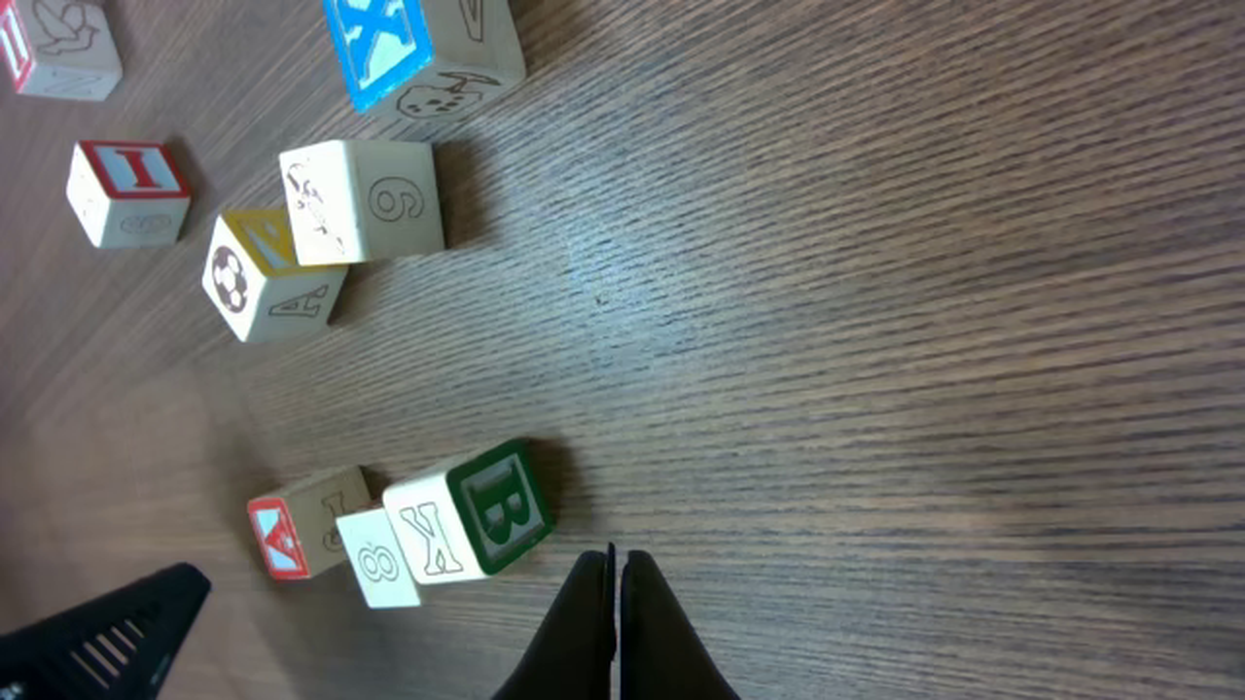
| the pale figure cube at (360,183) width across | 38 mm. |
